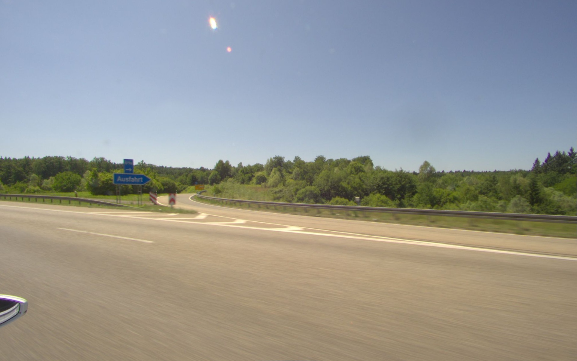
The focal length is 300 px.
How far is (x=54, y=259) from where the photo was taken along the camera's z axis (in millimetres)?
6231

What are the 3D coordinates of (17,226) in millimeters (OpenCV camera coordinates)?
(-10593, 1509, 11510)

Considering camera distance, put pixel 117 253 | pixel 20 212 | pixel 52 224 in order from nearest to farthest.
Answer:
1. pixel 117 253
2. pixel 52 224
3. pixel 20 212

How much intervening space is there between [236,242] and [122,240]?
3217 millimetres

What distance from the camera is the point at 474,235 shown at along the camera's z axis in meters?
11.1

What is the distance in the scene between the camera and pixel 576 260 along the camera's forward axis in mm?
6560

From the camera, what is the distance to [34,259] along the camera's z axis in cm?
620

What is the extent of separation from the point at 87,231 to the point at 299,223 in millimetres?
8061

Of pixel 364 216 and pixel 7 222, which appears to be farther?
pixel 364 216

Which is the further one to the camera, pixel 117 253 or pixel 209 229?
pixel 209 229

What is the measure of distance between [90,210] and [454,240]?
68.7ft

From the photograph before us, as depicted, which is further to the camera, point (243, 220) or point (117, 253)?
point (243, 220)

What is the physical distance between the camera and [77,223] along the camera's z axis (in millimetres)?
12133

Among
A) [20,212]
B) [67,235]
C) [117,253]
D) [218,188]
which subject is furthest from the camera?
[218,188]

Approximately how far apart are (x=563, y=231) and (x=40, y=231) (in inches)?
798

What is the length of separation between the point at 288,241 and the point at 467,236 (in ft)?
22.7

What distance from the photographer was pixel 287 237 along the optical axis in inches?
358

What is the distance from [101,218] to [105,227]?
13.1 ft

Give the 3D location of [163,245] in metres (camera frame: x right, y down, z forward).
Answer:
(-3.28, 1.51, 7.71)

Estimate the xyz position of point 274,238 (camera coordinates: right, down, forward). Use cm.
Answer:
(-44, 152, 898)

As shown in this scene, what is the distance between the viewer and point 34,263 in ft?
19.3

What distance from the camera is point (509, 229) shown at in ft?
44.3

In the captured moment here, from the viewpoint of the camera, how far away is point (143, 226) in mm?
11452
